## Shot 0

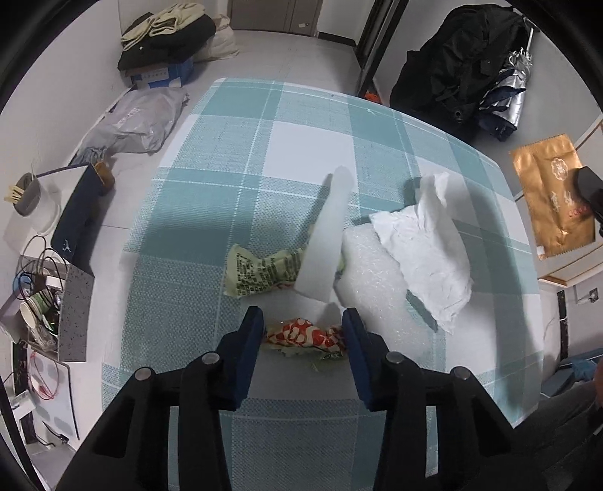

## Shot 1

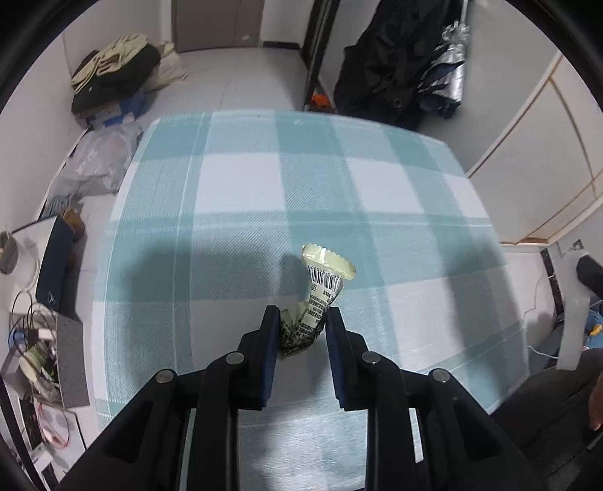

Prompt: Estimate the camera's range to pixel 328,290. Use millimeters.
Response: 119mm

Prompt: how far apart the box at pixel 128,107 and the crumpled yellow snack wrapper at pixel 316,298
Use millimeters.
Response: 1271mm

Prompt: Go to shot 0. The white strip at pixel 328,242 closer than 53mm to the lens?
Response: No

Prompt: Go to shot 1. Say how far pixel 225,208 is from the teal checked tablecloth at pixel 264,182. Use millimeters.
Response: 43mm

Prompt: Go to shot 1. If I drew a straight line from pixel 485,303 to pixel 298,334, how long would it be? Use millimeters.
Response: 209mm

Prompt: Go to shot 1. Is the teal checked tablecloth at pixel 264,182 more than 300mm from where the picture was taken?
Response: No

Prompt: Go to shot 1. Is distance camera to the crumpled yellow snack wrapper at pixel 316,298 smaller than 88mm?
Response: No

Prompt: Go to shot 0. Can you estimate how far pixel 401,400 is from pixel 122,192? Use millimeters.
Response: 835mm

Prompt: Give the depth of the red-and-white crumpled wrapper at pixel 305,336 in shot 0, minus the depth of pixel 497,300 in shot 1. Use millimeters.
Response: -79mm

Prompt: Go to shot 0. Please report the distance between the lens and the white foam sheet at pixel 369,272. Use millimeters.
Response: 127mm

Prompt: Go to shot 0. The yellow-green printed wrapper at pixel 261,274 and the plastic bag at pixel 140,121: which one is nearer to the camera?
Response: The yellow-green printed wrapper

